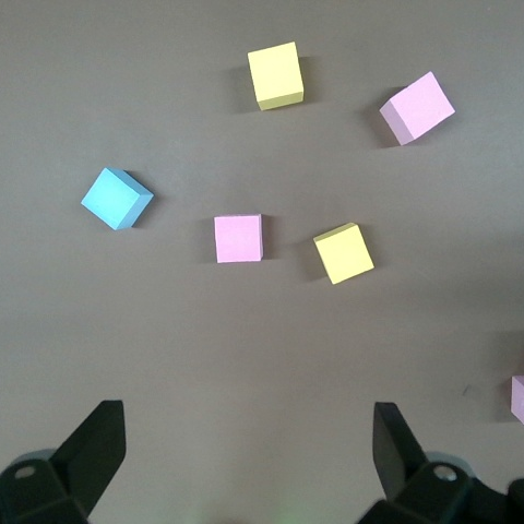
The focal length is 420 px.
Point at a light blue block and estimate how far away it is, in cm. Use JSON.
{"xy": [117, 199], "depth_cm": 56.7}
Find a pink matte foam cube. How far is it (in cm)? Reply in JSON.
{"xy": [420, 106], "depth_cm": 53.0}
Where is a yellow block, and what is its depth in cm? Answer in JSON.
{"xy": [275, 70], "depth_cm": 53.0}
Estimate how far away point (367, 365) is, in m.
0.66
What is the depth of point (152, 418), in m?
0.69
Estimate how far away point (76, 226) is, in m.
0.64
